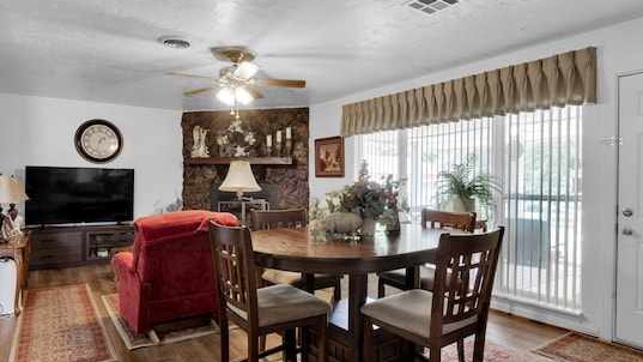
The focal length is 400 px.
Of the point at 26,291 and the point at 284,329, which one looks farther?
the point at 26,291

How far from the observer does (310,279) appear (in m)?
2.66

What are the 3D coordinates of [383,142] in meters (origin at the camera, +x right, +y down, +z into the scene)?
(0.79, -0.50, 5.18)

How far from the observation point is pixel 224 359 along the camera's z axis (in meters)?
2.15

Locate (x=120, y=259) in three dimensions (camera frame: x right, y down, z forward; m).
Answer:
(-1.68, 0.65, 3.32)

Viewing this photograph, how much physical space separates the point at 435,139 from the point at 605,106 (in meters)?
1.62

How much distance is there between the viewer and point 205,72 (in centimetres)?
426

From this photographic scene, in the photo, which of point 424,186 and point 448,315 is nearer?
point 448,315

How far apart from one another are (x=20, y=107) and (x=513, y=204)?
6246 mm

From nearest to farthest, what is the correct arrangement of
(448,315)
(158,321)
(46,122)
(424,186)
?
1. (448,315)
2. (158,321)
3. (424,186)
4. (46,122)

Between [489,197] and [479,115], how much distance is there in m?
0.78

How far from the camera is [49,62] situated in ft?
12.9

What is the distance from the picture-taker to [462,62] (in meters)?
4.00

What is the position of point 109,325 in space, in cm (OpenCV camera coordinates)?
(-179, 122, 335)

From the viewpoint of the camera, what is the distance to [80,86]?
16.3 feet

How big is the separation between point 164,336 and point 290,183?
3.45m

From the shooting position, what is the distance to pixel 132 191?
6029 millimetres

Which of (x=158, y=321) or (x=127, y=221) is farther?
(x=127, y=221)

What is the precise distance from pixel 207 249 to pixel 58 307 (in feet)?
6.12

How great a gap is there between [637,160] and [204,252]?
334 cm

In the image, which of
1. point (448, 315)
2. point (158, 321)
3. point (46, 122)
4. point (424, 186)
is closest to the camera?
point (448, 315)

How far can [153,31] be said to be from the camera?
3.11 metres

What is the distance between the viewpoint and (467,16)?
9.49 feet
